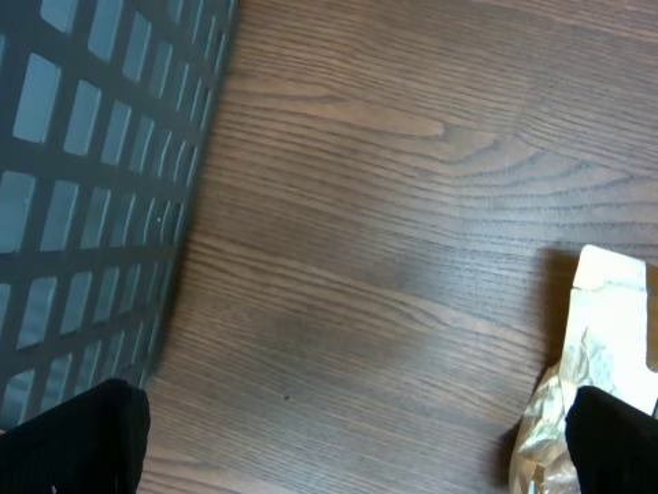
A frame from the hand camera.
> How far past the fingertips, in the pointing direction, is the packet at (654, 321) (cm)? Tell me briefly.
Roughly 14 cm ahead of the tips.
> Test item: indicate whether the packet at (654, 321) is located left or right of the gripper. Tell me briefly.
From what I can see, right.
